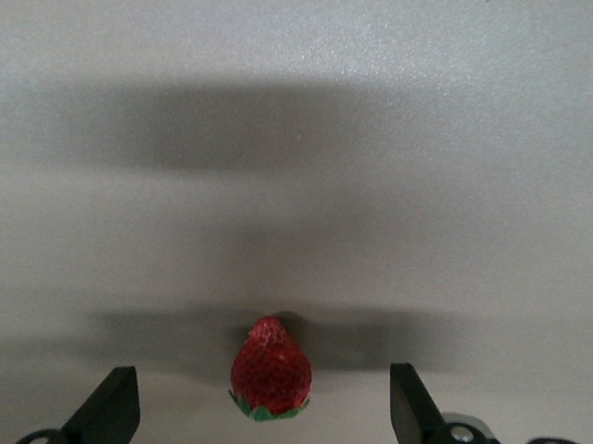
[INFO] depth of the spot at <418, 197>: 160 millimetres.
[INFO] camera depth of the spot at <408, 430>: 125 millimetres.
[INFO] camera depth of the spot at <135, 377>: 148 millimetres.
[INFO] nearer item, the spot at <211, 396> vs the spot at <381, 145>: The spot at <381, 145>.
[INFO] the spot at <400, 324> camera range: 175 millimetres.
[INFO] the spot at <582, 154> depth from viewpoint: 151 millimetres.
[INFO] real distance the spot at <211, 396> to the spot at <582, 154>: 177 millimetres.
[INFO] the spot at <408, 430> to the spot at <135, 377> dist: 91 millimetres.
